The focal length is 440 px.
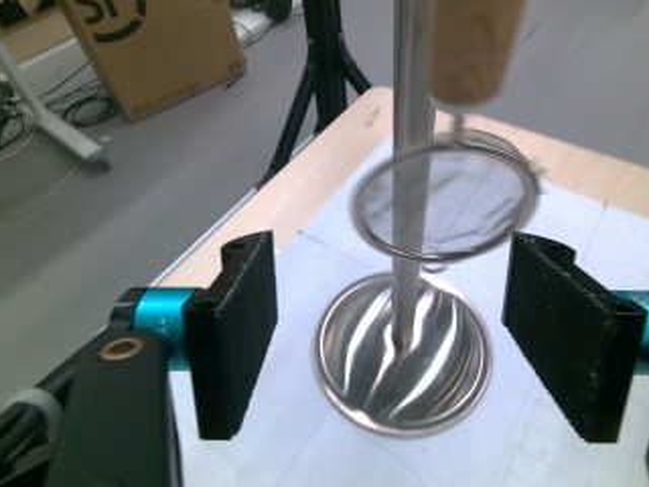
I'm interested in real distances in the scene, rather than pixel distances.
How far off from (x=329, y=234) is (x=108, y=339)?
0.39 m

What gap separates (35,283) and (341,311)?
1197 mm

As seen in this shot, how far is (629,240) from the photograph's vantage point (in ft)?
1.35

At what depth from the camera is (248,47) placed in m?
2.01

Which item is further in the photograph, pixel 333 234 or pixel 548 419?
pixel 333 234

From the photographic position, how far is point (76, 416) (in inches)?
2.15

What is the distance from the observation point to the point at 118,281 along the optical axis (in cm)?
123.7

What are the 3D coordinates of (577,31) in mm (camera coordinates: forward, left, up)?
(1896, -1130, 950)

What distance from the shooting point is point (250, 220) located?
0.50m

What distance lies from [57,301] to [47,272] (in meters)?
0.12

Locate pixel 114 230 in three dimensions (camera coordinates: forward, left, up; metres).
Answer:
(1.359, 0.630, 0.040)

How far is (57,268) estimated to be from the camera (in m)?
1.28

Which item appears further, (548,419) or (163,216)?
(163,216)

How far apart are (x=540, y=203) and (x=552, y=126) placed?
126.5cm

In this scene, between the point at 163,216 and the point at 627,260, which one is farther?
the point at 163,216

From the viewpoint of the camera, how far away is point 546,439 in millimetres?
311

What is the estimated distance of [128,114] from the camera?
167.2 centimetres

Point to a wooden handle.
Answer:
(473, 51)
